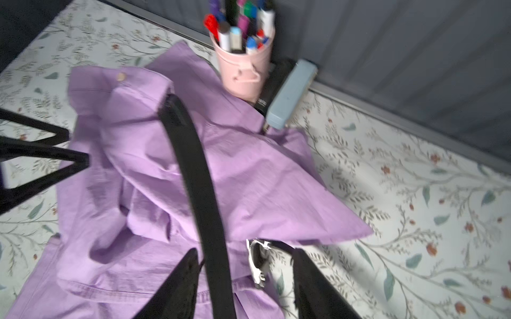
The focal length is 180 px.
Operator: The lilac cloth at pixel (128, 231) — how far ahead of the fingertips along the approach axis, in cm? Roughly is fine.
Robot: 12 cm.
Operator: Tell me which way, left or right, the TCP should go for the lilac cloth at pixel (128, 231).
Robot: Left.
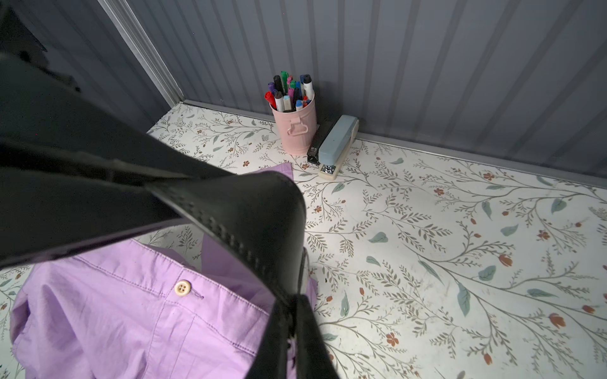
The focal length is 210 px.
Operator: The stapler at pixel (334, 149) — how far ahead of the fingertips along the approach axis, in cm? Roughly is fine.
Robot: 33 cm.
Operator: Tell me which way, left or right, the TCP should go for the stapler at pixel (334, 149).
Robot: Right.
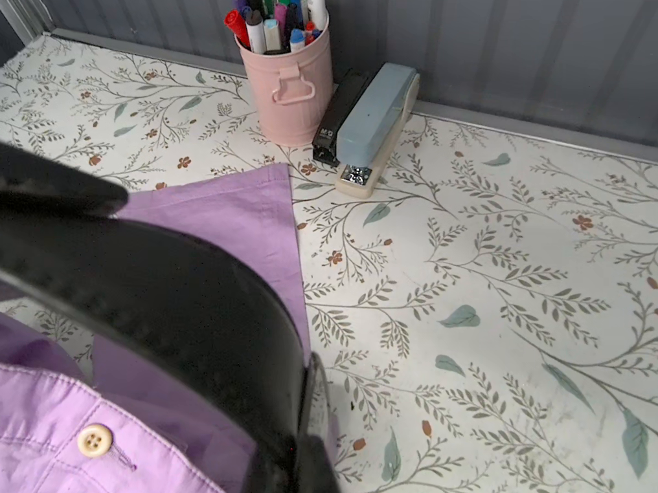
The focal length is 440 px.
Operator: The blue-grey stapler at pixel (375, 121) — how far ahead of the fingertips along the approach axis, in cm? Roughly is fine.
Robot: 34 cm.
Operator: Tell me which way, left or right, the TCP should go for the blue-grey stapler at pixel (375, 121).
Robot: Right.
